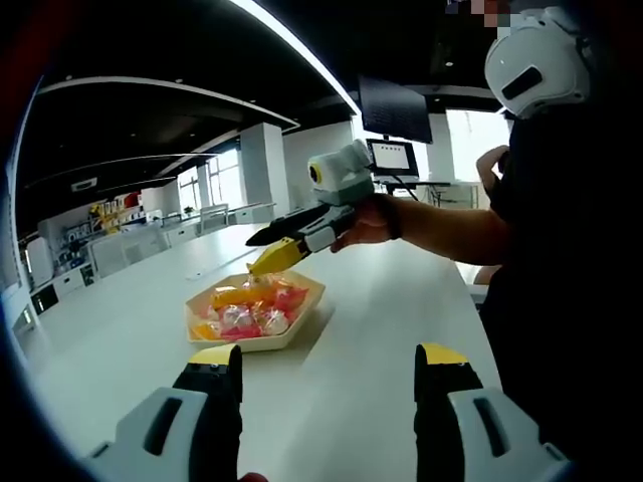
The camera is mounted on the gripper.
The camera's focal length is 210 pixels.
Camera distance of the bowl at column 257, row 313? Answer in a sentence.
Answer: The bowl at column 257, row 313 is at a depth of 23 cm.
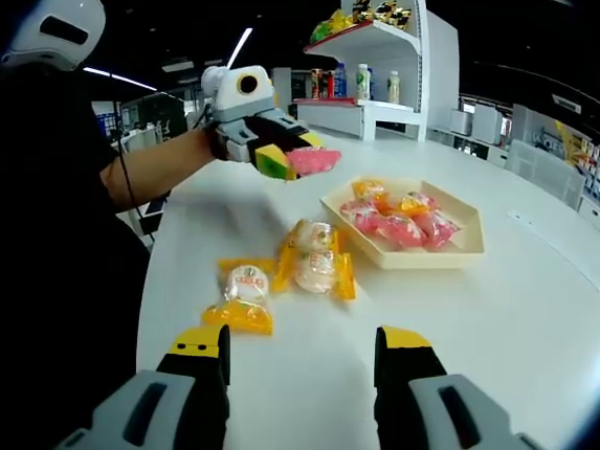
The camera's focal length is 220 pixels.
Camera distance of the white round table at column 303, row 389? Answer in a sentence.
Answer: The white round table at column 303, row 389 is at a depth of 11 cm.
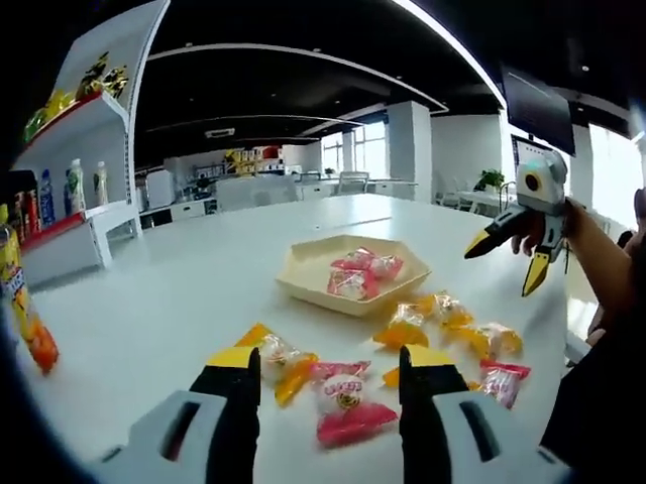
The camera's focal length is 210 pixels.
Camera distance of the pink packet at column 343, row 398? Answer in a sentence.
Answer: The pink packet at column 343, row 398 is at a depth of 11 cm.
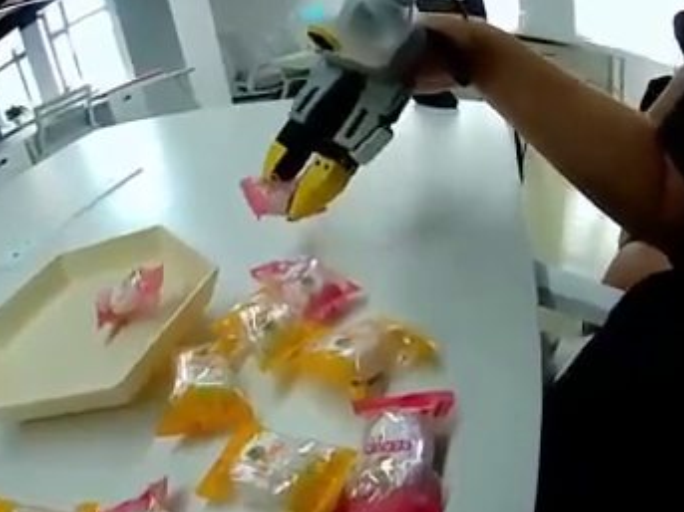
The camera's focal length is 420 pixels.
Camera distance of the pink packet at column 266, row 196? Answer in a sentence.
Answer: The pink packet at column 266, row 196 is at a depth of 30 cm.
